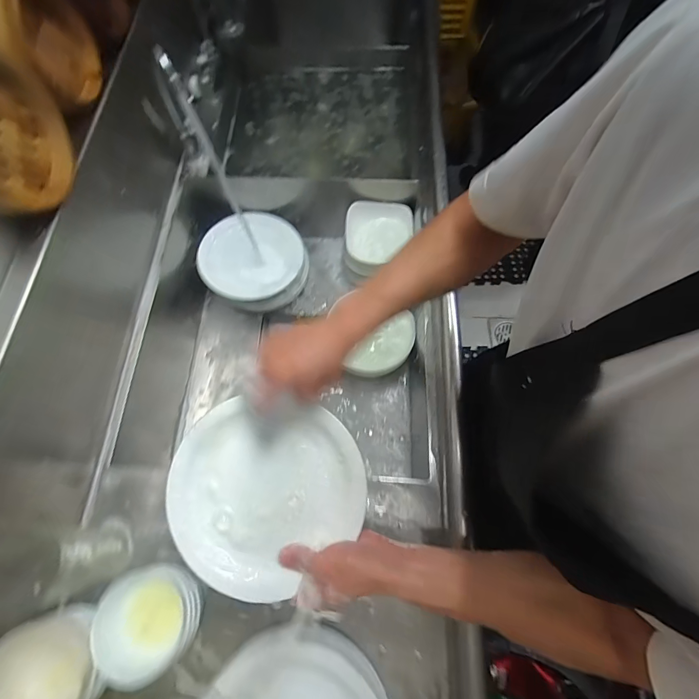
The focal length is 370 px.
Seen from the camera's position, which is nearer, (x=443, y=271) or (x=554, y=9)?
(x=443, y=271)

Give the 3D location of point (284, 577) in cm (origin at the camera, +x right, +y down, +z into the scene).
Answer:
(-7.5, 26.5, 42.6)

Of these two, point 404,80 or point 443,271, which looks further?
point 404,80

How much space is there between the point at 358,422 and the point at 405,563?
1.378 ft

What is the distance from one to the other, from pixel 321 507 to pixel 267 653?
0.609 feet

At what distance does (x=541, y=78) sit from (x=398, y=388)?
67.1 cm

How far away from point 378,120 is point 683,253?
0.948 metres

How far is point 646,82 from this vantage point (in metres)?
0.159

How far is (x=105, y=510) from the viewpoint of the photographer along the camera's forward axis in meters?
0.553

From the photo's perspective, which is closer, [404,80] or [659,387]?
[659,387]

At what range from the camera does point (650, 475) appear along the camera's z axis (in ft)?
0.682

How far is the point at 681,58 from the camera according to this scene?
0.145 metres

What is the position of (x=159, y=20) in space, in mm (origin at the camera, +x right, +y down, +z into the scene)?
(-427, -739, 825)

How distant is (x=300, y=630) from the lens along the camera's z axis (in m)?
0.462

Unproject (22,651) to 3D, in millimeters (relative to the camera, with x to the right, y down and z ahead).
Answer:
(-381, 351, 428)

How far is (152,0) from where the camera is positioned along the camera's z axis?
31.07 inches

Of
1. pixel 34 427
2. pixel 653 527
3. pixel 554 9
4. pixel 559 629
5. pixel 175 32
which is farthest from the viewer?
pixel 175 32

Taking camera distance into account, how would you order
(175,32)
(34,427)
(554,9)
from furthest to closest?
1. (175,32)
2. (554,9)
3. (34,427)

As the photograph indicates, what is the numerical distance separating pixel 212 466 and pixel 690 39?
0.492 metres

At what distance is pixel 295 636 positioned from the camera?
0.455 metres

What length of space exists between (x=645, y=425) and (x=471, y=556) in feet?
0.821

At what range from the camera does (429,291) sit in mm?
393

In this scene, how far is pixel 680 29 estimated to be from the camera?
0.475 ft
